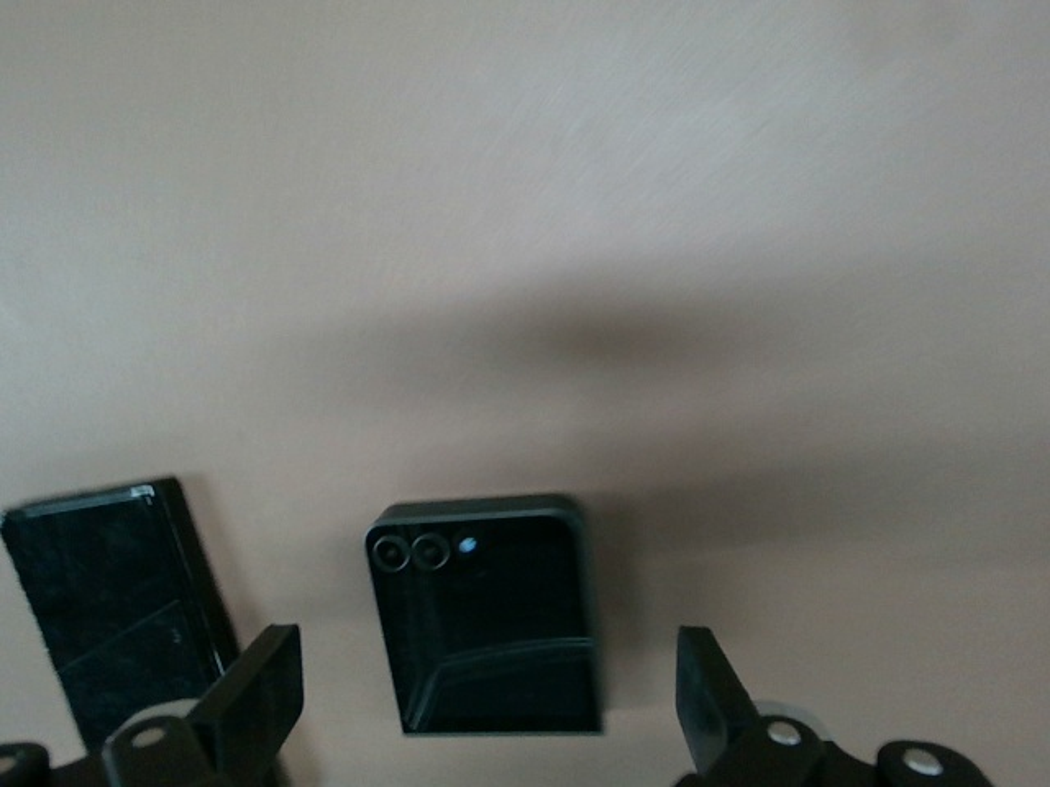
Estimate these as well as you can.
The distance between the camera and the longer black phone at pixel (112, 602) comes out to 238 mm.
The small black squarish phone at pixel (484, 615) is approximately 73 mm in width.
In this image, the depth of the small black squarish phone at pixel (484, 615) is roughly 212 mm.
